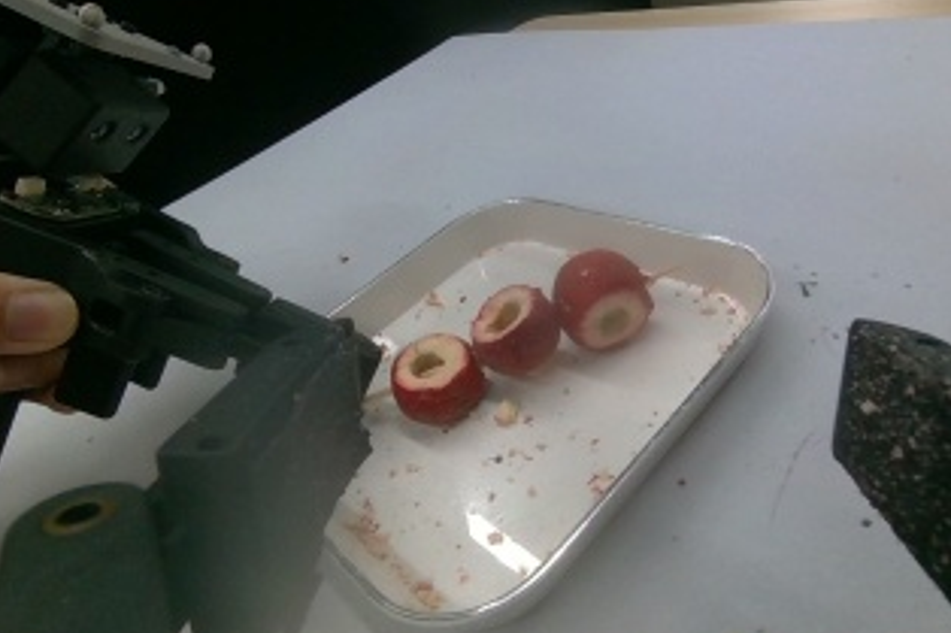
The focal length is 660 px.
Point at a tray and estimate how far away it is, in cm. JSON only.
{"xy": [480, 501], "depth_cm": 18.4}
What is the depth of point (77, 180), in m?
0.203
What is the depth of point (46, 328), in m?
0.171
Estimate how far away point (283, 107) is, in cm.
103.7
